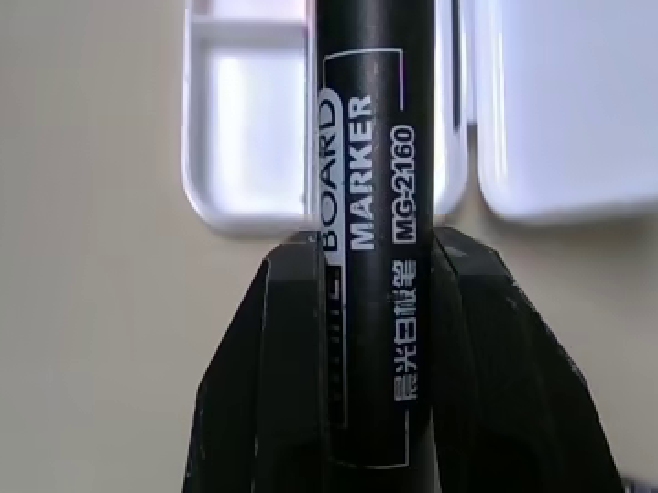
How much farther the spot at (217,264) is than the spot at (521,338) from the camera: 13.7 centimetres.
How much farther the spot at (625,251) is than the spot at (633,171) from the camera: 5.9 centimetres.
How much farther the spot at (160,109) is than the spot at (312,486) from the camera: 15.8 centimetres.
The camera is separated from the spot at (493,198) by 21.4 centimetres.
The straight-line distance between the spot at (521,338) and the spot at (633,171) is 10.1 centimetres.
